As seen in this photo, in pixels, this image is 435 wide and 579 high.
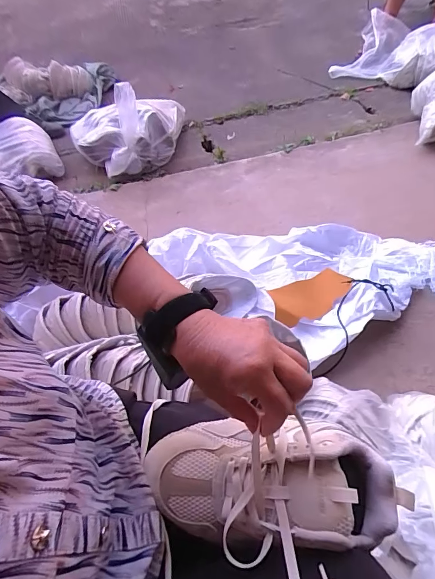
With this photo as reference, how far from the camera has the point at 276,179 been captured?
1.34 m

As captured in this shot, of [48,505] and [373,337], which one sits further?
[373,337]

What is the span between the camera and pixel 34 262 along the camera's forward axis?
1.123ft

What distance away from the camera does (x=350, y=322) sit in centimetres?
84.0

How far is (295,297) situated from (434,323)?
0.35 m

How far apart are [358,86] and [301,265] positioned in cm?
153.3

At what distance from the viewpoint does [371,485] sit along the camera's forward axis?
0.34m

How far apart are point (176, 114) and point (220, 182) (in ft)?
1.46

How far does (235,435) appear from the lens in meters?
0.37

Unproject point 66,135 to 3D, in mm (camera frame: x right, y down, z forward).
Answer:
(-731, -749, 1743)

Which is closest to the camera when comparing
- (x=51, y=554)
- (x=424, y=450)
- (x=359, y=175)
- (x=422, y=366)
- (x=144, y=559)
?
(x=51, y=554)

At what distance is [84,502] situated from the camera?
279mm

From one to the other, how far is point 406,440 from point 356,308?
302 mm

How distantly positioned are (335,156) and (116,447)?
139.9 centimetres

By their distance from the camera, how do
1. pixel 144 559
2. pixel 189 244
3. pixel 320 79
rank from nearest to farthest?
pixel 144 559 < pixel 189 244 < pixel 320 79

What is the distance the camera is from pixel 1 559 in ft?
0.67

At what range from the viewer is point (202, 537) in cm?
34.1

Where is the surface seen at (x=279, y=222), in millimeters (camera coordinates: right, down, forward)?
(211, -229, 1223)

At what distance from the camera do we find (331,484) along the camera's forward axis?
12.31 inches

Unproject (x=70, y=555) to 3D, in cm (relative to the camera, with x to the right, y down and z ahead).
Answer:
(-10.3, 18.8, 25.3)

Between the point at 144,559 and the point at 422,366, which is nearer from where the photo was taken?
the point at 144,559

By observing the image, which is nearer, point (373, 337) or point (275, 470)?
point (275, 470)

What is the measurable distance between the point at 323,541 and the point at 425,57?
2125 millimetres
